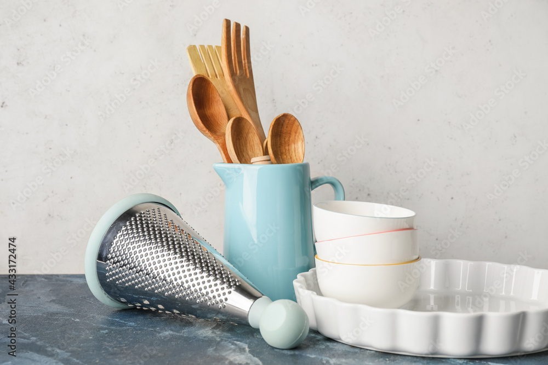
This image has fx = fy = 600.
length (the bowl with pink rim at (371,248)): 10.9 centimetres
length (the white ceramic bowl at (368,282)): 10.7 centimetres
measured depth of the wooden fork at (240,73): 79.7 centimetres
